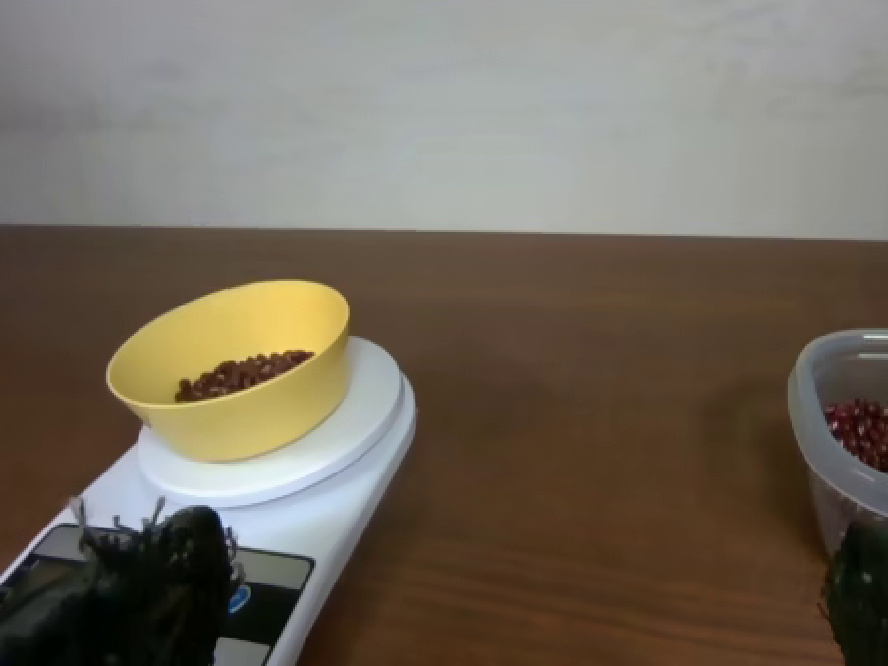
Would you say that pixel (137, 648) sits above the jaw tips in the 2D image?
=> no
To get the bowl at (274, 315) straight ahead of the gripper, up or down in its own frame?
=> down
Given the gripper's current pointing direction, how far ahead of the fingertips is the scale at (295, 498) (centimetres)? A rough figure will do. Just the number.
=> 17
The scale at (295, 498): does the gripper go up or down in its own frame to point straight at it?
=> down
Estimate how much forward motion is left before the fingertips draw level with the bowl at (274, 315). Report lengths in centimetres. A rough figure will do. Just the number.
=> 27
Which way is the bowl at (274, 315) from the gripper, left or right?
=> left
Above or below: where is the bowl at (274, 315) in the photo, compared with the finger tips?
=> above
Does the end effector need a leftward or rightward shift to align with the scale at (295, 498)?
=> left
